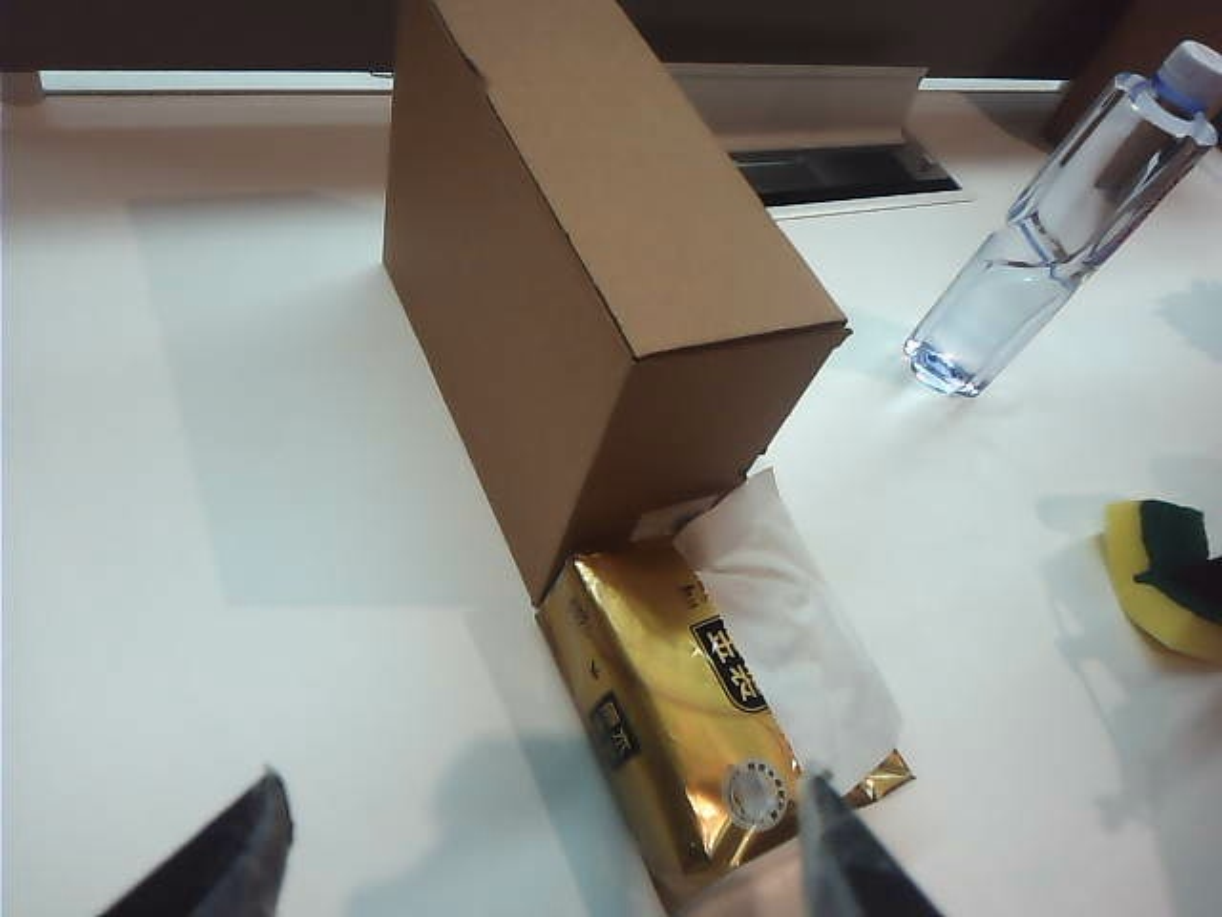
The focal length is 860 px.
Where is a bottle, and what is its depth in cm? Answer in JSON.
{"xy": [1148, 128], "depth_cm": 44.0}
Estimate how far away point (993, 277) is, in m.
0.537
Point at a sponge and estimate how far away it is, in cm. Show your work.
Pixel: (1156, 545)
Opposite edges: (1162, 501), (1162, 642)
Size in the image = 642 − 501 = 141 px
Physical size ≈ 8.9 cm
Distance = focal length × physical size / size in the image = 860 × 8.9 / 141 = 54.3 cm
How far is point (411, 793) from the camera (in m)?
0.338
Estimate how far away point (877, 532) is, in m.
0.497
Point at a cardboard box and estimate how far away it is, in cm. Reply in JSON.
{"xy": [617, 316], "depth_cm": 27.8}
